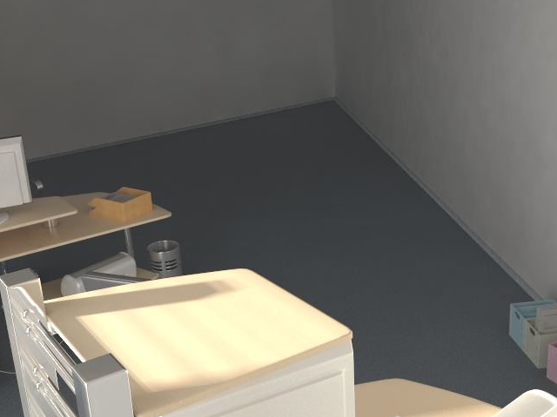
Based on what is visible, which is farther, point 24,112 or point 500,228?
point 24,112

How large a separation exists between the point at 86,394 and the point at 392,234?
4.84m

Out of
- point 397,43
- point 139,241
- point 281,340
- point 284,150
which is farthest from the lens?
point 284,150

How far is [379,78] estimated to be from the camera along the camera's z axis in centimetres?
817

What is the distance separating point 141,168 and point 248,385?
6.48m

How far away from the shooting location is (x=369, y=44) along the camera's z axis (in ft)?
27.9

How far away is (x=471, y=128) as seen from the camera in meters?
5.66

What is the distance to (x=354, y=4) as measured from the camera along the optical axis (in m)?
9.02

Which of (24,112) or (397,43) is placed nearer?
(397,43)

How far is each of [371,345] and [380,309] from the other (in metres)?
0.44

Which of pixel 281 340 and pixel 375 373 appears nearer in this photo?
pixel 281 340

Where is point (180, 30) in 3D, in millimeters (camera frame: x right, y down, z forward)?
(-1172, -2129, 9176)

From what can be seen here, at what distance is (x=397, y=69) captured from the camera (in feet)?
24.5

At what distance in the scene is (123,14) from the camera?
8.72m

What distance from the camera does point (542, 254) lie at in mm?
4692

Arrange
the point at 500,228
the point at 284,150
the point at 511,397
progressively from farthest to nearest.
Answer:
the point at 284,150
the point at 500,228
the point at 511,397

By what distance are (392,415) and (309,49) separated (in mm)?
8277

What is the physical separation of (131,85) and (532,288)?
5629 mm

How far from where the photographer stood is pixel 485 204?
18.2 ft

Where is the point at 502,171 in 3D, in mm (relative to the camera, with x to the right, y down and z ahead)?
(1476, -244, 5171)

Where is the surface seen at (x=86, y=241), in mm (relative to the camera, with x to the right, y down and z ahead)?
(-1542, 262, 6136)

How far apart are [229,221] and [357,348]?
90.4 inches

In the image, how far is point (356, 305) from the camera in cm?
485
